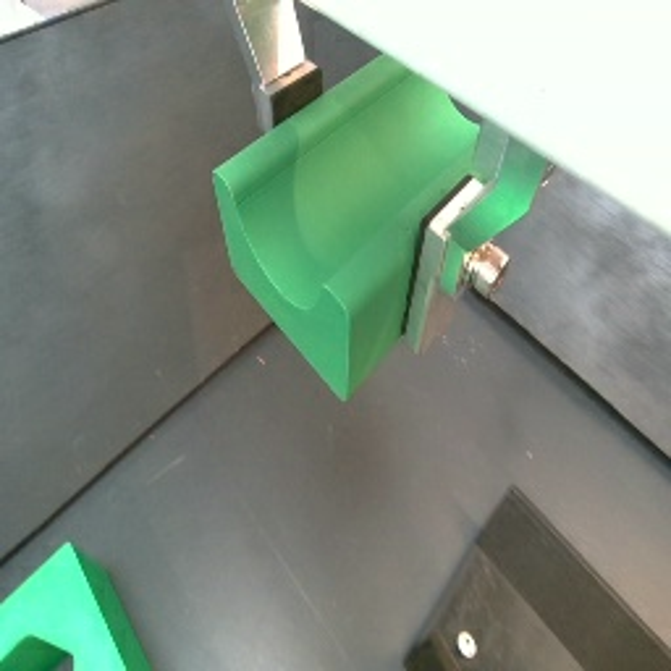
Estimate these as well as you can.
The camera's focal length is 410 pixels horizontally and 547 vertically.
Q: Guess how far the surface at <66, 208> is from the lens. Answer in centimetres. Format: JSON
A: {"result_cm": 27.4}
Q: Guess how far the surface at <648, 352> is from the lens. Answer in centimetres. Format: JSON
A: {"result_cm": 31.8}
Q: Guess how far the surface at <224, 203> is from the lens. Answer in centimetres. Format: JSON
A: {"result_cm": 13.8}
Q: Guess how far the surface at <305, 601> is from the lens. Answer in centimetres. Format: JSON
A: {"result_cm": 26.7}
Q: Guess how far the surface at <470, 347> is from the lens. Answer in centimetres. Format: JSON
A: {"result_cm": 36.2}
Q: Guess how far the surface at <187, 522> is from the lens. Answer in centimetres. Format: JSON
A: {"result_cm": 28.7}
